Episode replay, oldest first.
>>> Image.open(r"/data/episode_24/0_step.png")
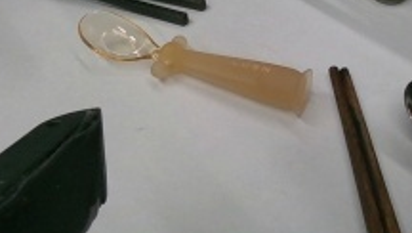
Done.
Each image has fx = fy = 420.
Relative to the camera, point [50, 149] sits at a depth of 2.7 inches.
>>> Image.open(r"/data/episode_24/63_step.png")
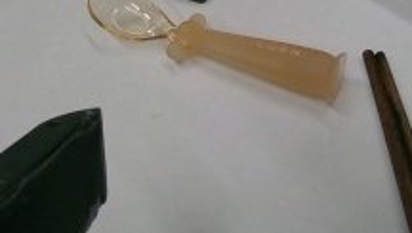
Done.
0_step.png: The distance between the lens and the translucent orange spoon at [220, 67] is 7.8 inches.
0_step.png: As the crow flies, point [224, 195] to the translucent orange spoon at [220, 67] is 2.5 inches.
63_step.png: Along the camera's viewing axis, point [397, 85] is 6.4 inches out.
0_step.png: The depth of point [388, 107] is 7.0 inches.
